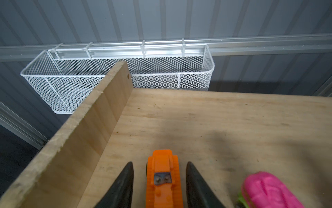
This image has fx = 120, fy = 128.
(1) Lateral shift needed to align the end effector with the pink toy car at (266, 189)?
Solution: 7.0 centimetres to the right or so.
